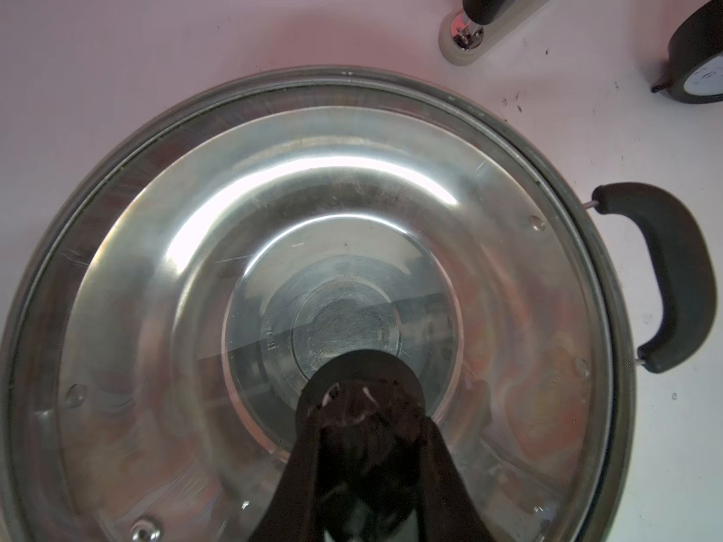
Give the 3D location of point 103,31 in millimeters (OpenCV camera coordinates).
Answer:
(-191, -167, 232)

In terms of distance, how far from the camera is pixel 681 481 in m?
0.264

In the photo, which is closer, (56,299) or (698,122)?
(56,299)

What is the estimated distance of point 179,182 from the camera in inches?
5.24

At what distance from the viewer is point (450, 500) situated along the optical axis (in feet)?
0.197

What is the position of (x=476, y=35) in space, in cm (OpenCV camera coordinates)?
(9.3, -17.8, 23.7)

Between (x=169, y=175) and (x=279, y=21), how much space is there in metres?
0.186

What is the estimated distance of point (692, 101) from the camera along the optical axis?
10.28 inches

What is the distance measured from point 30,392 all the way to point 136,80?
212mm

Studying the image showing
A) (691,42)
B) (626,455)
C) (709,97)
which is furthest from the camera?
(709,97)

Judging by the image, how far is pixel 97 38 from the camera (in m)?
0.232

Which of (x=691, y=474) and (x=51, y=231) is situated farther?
(x=691, y=474)

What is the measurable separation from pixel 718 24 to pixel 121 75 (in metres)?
0.446

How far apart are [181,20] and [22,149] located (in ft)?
0.472

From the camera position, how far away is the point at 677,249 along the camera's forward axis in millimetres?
132

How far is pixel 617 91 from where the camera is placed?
260mm

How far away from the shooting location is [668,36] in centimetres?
26.4
